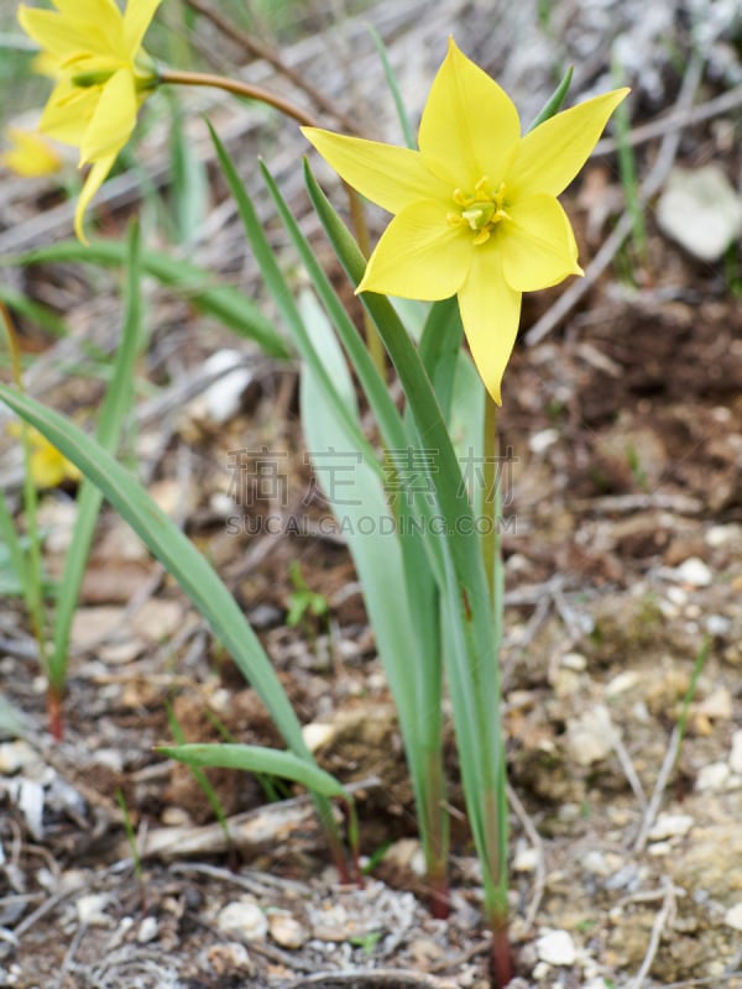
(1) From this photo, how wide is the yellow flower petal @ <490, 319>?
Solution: 1.0cm
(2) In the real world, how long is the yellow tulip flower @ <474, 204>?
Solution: 6.0cm
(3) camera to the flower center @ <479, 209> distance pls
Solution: 24.2cm
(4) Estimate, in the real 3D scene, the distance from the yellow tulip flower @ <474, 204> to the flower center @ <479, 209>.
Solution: 0.2cm
